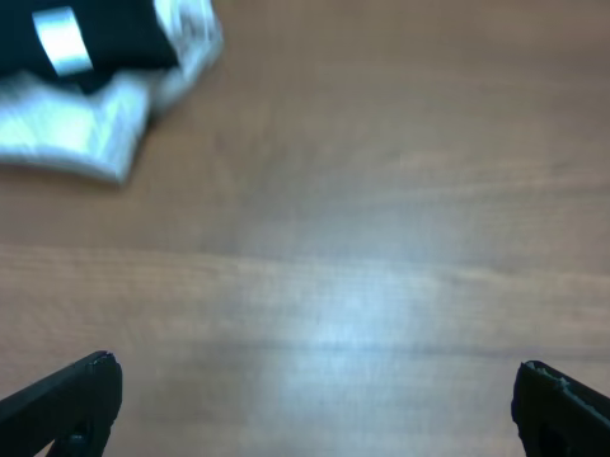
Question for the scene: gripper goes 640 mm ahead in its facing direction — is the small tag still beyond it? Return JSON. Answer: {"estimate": false}
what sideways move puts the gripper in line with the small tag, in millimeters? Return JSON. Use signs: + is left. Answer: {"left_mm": 190}
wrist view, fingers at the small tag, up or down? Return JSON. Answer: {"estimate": "up"}
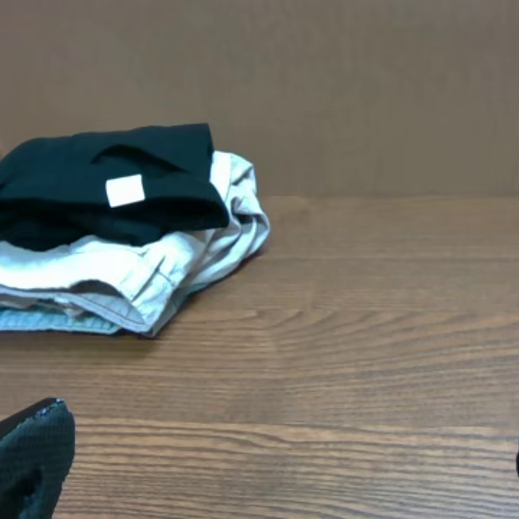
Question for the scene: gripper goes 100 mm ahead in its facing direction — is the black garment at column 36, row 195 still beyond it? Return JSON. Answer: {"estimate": true}
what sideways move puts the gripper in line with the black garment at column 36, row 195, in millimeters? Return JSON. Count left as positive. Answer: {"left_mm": 190}
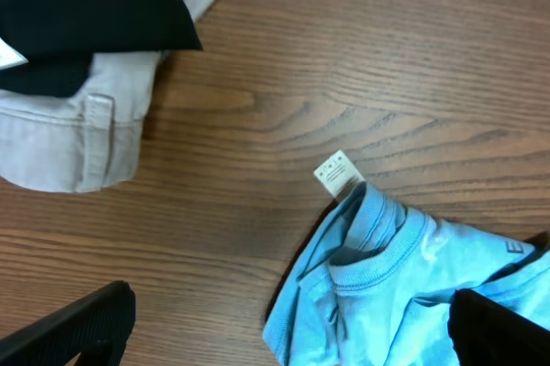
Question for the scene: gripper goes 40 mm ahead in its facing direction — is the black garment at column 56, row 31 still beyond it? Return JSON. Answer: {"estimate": true}
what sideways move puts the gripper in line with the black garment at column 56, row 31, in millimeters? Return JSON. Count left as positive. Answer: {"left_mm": 88}
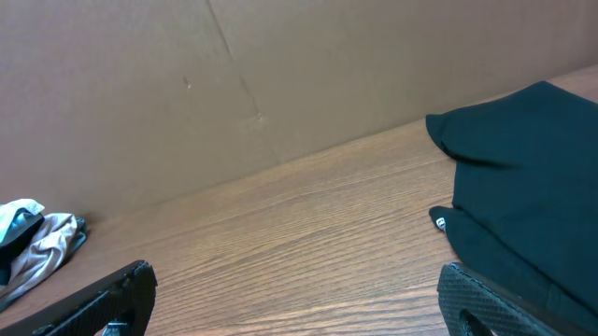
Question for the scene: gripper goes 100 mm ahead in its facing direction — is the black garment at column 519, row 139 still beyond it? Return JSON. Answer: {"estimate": true}
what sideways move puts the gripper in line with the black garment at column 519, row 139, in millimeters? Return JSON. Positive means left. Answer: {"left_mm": -295}
